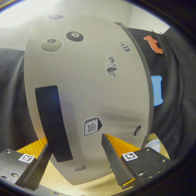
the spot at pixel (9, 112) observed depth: 11.8 in
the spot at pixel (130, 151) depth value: 3.5 in
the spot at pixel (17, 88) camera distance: 15.6 in
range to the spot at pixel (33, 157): 2.1 in
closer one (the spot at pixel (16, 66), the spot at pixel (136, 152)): the spot at pixel (136, 152)
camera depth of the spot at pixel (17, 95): 15.6 in
